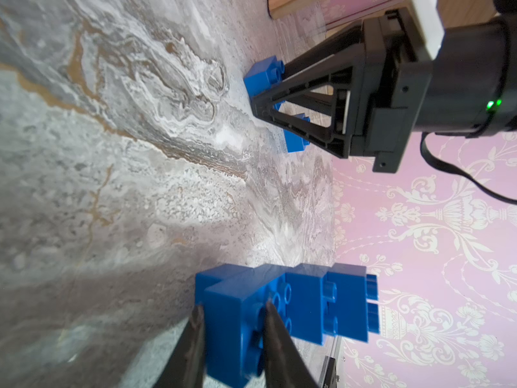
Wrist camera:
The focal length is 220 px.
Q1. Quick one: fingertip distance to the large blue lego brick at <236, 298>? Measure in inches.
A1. 0.6 in

